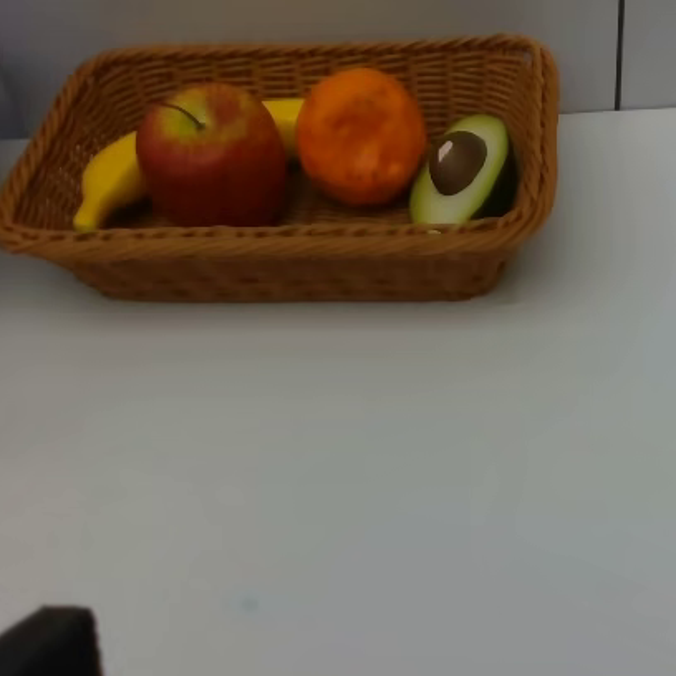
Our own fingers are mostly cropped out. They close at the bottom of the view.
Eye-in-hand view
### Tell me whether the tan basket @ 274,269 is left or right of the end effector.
left

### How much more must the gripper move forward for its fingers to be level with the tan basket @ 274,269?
408mm

